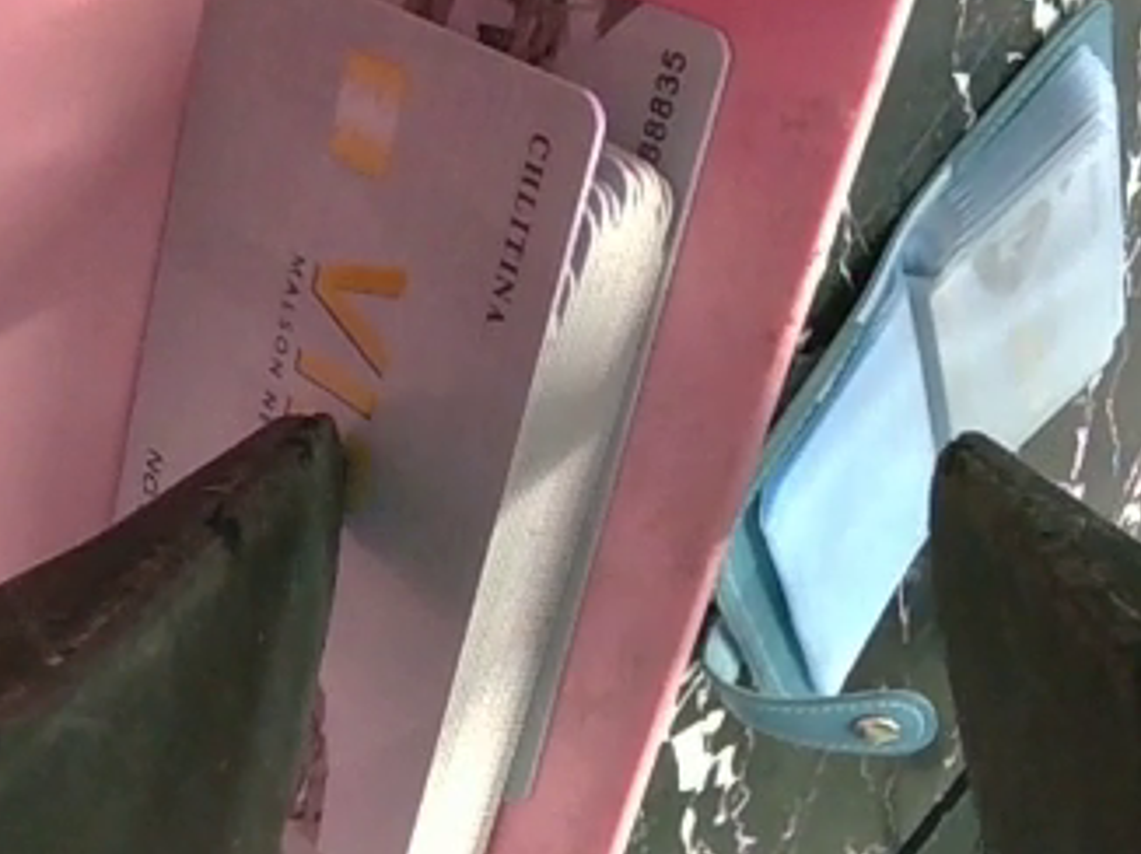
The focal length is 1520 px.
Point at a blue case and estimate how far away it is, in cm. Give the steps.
Location: (981, 330)
Opposite edges: (783, 737), (1112, 22)
Apparent size = √((1112 - 783)² + (737 - 22)²) = 787 px
Actual size ≈ 17.6 cm
Distance from the camera = focal length × actual size / apparent size = 1520 × 17.6 / 787 = 34.0 cm
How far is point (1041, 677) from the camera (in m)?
0.108
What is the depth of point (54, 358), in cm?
16.0
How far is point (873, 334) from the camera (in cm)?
30.7
